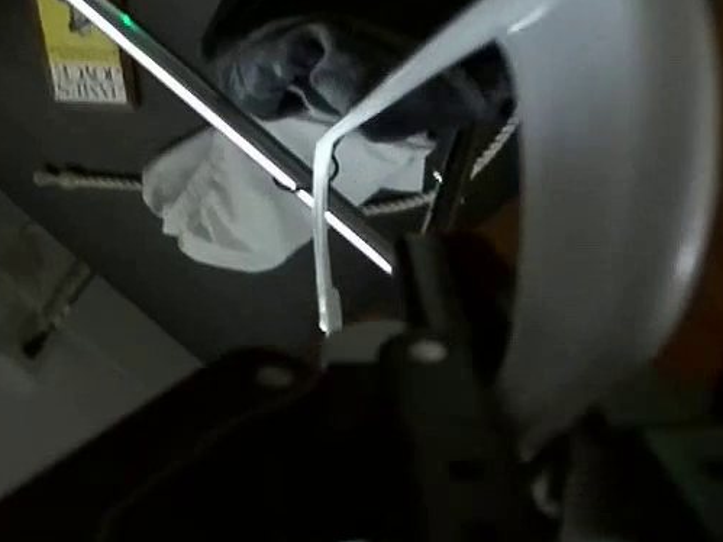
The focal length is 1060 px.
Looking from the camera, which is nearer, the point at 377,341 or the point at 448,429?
the point at 448,429

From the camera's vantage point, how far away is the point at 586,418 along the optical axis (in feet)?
0.406

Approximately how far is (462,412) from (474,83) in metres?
0.714

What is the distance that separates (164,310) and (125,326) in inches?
22.53

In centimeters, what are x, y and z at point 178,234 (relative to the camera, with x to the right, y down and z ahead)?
(-21.8, -4.4, 125.2)

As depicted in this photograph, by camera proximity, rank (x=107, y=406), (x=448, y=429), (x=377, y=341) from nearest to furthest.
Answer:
(x=448, y=429) → (x=377, y=341) → (x=107, y=406)

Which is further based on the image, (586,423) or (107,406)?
(107,406)

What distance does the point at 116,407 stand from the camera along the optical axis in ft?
6.098

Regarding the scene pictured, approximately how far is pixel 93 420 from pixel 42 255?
331 millimetres

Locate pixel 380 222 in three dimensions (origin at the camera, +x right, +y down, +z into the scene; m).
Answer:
(0.020, -0.057, 1.234)

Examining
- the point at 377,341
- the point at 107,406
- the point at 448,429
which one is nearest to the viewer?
the point at 448,429

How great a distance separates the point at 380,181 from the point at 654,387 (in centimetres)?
104.4

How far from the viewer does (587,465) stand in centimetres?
12.2

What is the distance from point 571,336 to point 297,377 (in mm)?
31

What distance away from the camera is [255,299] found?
1369mm

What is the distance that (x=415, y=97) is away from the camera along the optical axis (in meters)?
0.804

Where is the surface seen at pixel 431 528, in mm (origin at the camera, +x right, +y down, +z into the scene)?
(6, 22, 93)

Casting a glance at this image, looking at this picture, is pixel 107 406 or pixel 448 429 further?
pixel 107 406

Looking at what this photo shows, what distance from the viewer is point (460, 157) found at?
88.8cm

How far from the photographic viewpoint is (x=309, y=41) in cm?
85.2

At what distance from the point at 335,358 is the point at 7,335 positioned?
174.6 centimetres

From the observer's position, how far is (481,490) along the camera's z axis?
0.098m

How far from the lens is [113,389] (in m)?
1.878
